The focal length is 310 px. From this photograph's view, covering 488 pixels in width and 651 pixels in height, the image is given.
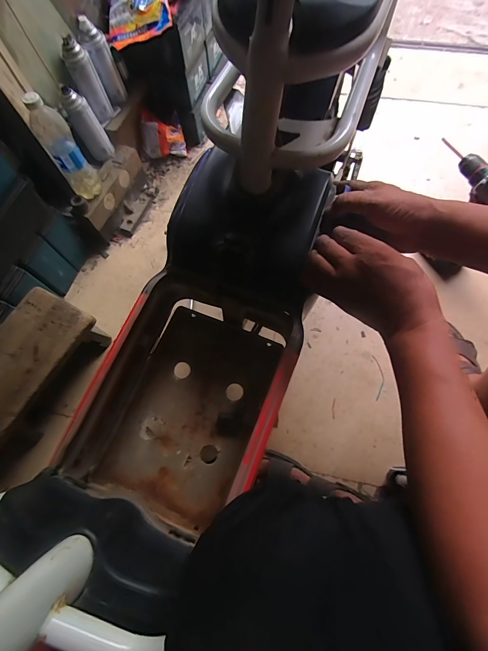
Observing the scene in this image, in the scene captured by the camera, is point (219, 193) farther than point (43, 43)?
No

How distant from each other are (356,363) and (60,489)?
0.604 metres

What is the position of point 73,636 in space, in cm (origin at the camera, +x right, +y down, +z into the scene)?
(-12.4, 22.5, 22.3)

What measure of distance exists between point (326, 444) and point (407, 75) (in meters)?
1.294

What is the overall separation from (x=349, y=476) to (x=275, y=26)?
2.315 ft

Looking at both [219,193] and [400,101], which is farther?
[400,101]

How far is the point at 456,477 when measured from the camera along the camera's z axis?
0.236m

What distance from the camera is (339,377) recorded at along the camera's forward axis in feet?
2.332

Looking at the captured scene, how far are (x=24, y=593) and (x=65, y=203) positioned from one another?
889mm

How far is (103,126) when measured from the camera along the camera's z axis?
0.792m

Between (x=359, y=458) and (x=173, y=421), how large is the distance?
1.308ft

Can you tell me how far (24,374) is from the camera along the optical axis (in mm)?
600

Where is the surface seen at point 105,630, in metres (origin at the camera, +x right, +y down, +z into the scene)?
(-0.105, 0.231, 0.234)

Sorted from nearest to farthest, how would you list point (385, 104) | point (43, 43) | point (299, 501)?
point (299, 501) < point (43, 43) < point (385, 104)

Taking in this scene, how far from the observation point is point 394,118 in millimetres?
1037

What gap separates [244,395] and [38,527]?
321 mm

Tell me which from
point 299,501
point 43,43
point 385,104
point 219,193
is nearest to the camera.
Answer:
point 299,501

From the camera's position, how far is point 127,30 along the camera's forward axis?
72.7 centimetres

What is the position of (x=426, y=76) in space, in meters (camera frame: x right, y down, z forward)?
(0.643, -0.880, 1.087)

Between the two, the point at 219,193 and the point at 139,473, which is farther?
the point at 139,473

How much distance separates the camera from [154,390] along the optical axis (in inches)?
21.62

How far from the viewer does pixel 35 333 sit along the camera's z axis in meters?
0.629

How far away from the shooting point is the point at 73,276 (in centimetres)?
84.0
